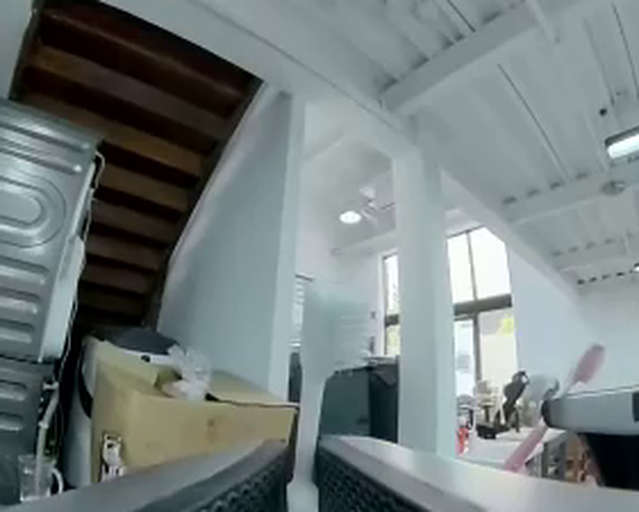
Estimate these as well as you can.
In this picture, how far from the camera is pixel (326,55)? Round it. Spell it out.
Answer: one hundred seventy-one centimetres
Pick the nearer of pixel (571,35) and pixel (540,64).
Answer: pixel (571,35)
Give me the range from the camera to pixel (110,62). Round it. Spell it out.
Answer: one hundred fifty-three centimetres
What depth would a depth sensor at the camera report for pixel (412,133)? Round it. Spell it out.
Answer: two hundred fifteen centimetres
i need the depth for pixel (60,299)
Round it. Spell it out.
Answer: ninety-four centimetres
What's the depth of pixel (119,362) in this frame? Round it. Spell it out.
Answer: one hundred fifteen centimetres
What's the as-the-crow-flies distance from pixel (540,64) to pixel (412,133)? Round it. Spell it out.
Answer: eighty-nine centimetres
How far is pixel (326,55) located from pixel (60,299)? Round it. Spell it out.
Answer: one hundred sixty-eight centimetres
